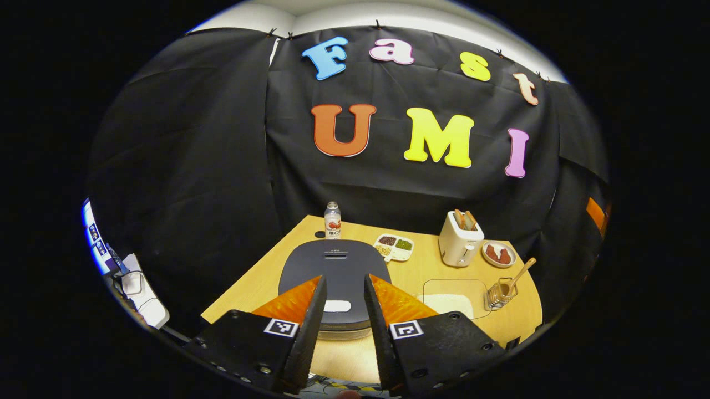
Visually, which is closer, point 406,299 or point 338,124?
point 406,299

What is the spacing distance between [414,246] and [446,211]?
308 millimetres

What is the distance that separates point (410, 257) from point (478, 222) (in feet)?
1.755

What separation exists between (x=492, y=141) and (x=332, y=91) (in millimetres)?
859

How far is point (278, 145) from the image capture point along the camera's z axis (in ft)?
2.722

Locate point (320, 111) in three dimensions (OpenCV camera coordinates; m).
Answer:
(-0.163, -0.506, 0.759)

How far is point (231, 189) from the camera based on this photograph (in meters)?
0.711

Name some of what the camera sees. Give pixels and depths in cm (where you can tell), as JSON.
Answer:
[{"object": "small bottle", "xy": [332, 220], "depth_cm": 61.8}, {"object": "dark rice cooker", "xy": [335, 260]}, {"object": "wire chopstick holder", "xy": [499, 293]}, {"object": "wooden table", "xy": [260, 282], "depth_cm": 42.8}, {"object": "toaster", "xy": [459, 244], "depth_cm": 49.8}, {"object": "wooden spoon", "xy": [526, 267]}]

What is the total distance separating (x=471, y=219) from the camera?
0.565m

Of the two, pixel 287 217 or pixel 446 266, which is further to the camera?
pixel 287 217

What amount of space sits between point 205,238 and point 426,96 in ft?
4.358

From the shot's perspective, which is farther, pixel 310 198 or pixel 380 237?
pixel 310 198

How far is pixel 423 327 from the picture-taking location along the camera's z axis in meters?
0.060

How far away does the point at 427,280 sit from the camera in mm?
500

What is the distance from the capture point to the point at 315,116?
0.771 m

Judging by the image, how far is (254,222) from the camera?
0.857m

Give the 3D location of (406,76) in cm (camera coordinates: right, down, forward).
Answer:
(25.8, -69.3, 62.4)

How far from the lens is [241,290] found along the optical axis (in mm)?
377
